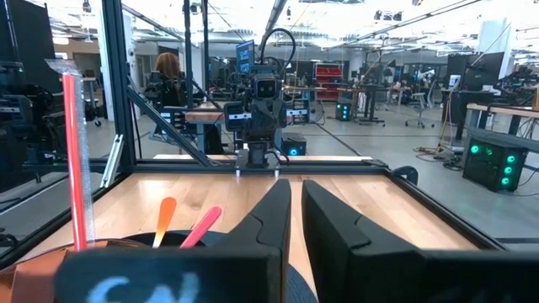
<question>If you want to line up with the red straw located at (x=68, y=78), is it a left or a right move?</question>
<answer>left</answer>
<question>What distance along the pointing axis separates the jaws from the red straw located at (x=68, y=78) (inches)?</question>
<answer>2.3</answer>
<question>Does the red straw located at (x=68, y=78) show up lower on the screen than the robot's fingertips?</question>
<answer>no</answer>
